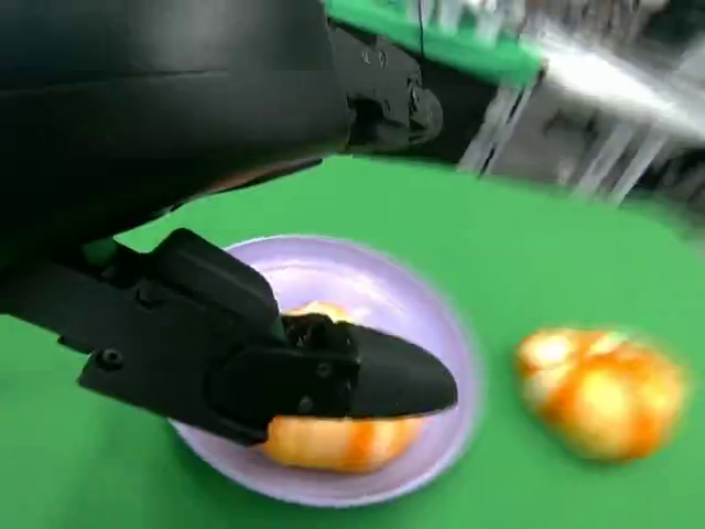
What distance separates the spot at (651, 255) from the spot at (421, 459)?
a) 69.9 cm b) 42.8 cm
b
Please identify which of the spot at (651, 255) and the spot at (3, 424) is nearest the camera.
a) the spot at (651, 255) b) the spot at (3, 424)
b
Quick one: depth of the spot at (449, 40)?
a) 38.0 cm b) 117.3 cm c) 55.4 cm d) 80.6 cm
d
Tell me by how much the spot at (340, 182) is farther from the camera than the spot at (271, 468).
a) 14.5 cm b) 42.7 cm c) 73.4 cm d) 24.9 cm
d
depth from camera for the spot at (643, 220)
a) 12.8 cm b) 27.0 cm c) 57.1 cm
c
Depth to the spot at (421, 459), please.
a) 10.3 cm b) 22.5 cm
b
